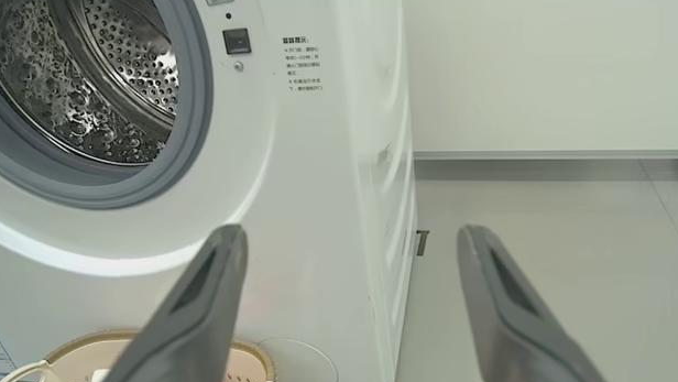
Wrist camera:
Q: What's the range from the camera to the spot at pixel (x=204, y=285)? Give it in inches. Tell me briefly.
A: Along the camera's viewing axis, the spot at pixel (x=204, y=285) is 3.7 inches out.
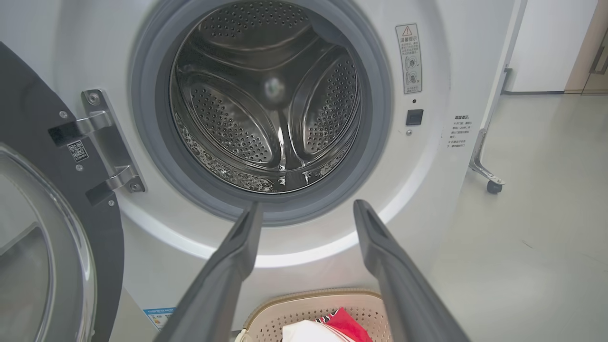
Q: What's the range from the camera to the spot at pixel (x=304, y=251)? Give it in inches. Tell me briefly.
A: Along the camera's viewing axis, the spot at pixel (x=304, y=251) is 16.7 inches out.
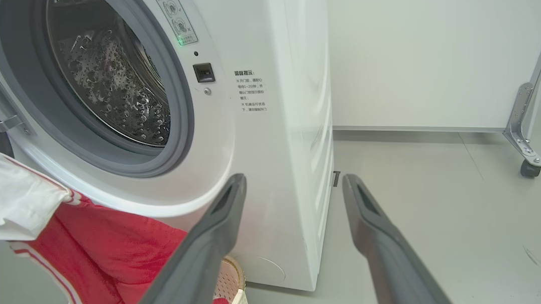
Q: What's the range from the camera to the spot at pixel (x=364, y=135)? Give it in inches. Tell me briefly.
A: Along the camera's viewing axis, the spot at pixel (x=364, y=135) is 41.3 inches out.
